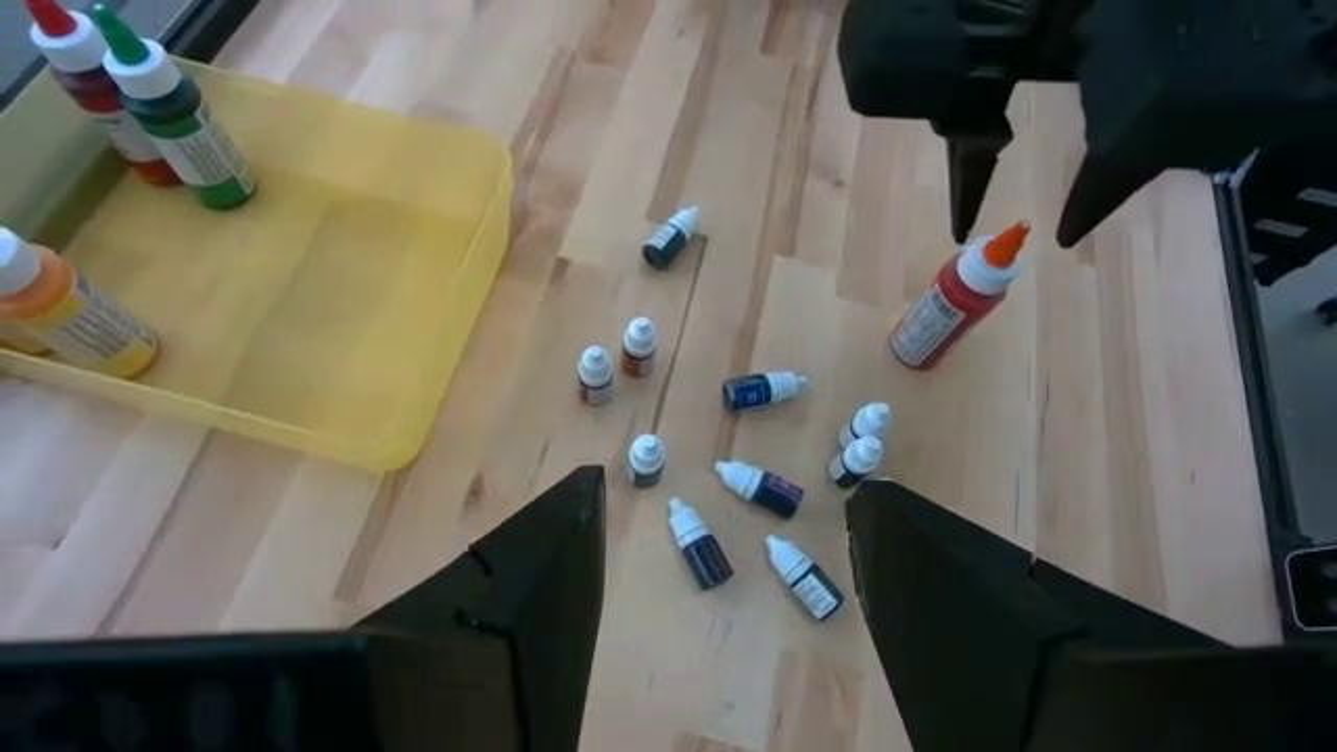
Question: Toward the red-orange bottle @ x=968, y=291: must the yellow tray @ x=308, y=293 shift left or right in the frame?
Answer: right

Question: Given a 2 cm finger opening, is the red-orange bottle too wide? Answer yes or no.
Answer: yes

